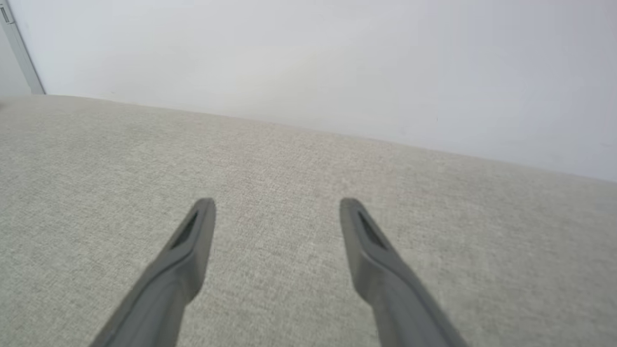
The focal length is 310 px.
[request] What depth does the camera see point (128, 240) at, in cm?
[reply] 16.6 cm
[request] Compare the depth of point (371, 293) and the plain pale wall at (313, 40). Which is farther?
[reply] the plain pale wall at (313, 40)
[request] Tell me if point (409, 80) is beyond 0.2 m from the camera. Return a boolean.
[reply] true
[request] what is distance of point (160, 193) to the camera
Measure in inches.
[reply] 8.2 in
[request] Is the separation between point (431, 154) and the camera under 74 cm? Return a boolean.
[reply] true
